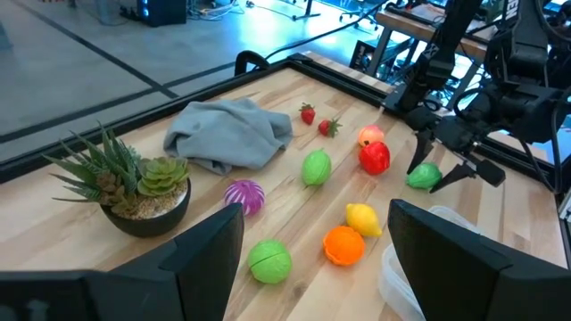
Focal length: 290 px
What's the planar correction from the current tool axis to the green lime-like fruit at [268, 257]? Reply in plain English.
Aligning the claw with the green lime-like fruit at [268, 257] in the end effector's frame takes 3.3 cm left and 16.0 cm down.

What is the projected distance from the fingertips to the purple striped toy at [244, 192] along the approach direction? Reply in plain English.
To be level with the purple striped toy at [244, 192], the gripper must still advance 26.5 cm.

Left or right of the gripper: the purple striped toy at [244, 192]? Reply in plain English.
Relative to the end effector, the purple striped toy at [244, 192] falls on the left.

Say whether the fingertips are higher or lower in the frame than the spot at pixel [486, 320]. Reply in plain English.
The fingertips are higher in the frame.

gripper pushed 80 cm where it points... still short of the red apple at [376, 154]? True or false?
False

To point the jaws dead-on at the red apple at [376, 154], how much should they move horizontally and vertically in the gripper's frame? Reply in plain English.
The alignment correction needed for the red apple at [376, 154] in the end effector's frame is 14.7 cm right and 10.9 cm down.

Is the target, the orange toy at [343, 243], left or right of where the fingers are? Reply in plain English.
The lateral correction needed for the orange toy at [343, 243] is to the right.

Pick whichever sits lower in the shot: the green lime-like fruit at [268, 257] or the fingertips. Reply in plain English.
The green lime-like fruit at [268, 257] is lower in the shot.

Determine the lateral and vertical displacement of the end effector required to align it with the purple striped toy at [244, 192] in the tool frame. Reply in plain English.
Aligning the claw with the purple striped toy at [244, 192] in gripper coordinates takes 7.1 cm left and 11.8 cm down.

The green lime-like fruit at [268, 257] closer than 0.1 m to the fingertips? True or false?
False

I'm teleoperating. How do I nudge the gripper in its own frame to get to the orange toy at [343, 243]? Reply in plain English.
Measured from the fingertips in gripper coordinates, the orange toy at [343, 243] lies 6.1 cm right, 17.0 cm down and 21.9 cm forward.

